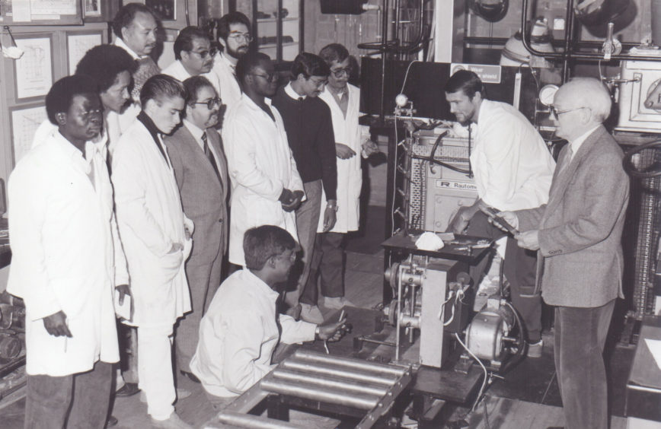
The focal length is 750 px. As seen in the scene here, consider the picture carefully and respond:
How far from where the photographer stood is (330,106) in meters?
4.84

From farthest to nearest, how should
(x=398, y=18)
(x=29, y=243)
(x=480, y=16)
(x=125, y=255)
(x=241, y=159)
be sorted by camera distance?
1. (x=480, y=16)
2. (x=398, y=18)
3. (x=241, y=159)
4. (x=125, y=255)
5. (x=29, y=243)

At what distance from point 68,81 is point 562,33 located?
5470 millimetres

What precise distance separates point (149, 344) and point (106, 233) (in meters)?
0.63

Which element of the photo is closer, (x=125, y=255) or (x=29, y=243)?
(x=29, y=243)

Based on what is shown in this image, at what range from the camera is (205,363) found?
299 centimetres

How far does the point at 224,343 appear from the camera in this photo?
114 inches

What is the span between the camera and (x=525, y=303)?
4242mm

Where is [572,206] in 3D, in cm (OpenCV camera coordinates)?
(95, -3, 296)

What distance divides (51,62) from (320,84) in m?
1.49

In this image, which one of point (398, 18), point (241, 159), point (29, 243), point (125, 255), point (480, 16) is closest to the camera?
point (29, 243)

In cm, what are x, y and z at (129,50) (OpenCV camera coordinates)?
(-106, -87, 397)

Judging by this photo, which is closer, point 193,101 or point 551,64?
point 193,101

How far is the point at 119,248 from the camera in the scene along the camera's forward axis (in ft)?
10.1

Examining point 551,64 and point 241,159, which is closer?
point 241,159

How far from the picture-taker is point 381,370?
87.0 inches

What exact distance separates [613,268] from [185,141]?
198cm

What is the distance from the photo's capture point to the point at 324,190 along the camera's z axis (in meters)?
4.66

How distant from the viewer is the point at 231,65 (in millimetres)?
4809

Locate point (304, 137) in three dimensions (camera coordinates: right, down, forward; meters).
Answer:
(-0.16, -0.46, 4.46)

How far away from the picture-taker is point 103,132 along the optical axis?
315 cm

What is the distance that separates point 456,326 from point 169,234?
1296 mm

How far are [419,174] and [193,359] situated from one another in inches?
81.4
